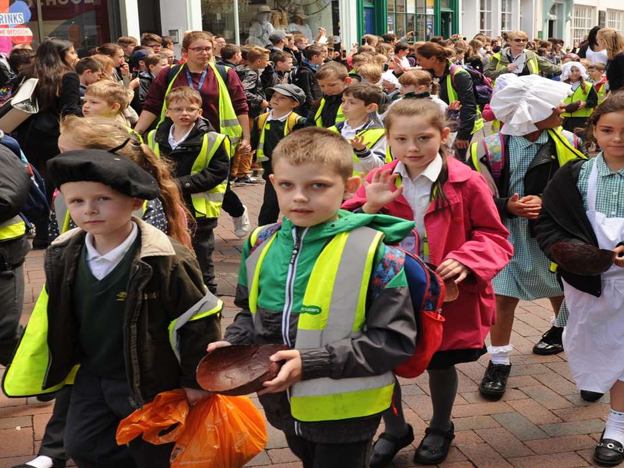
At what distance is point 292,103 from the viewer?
6.68 metres

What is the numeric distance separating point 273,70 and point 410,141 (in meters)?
8.17

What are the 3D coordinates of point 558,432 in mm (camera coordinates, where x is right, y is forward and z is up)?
(1122, 3989, -905)

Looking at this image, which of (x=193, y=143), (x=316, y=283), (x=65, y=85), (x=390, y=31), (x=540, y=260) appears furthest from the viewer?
(x=390, y=31)

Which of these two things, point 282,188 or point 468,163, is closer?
point 282,188

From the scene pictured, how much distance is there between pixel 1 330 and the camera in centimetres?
370

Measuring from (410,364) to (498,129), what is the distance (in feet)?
6.63

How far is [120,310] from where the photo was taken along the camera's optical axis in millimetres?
2774

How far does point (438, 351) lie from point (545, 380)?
4.79 feet

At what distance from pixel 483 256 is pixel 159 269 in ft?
4.09

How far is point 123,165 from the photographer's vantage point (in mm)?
2672

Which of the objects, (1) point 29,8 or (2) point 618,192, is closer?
(2) point 618,192

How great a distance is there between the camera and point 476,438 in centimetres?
391

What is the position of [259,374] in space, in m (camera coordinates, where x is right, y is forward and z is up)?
(-0.15, 2.34, -0.38)

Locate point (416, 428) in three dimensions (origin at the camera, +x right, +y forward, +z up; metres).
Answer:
(0.48, 4.02, -0.90)

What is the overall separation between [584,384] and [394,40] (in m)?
12.5

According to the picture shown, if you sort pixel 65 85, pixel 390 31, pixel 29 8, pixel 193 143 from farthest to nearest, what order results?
pixel 390 31 > pixel 29 8 > pixel 65 85 > pixel 193 143

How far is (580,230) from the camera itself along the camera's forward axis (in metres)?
3.58

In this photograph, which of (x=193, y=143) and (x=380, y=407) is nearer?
(x=380, y=407)

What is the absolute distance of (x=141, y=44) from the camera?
37.0 ft

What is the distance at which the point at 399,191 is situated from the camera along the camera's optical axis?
9.99ft

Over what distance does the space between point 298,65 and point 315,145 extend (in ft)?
32.3

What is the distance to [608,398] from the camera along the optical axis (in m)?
4.44
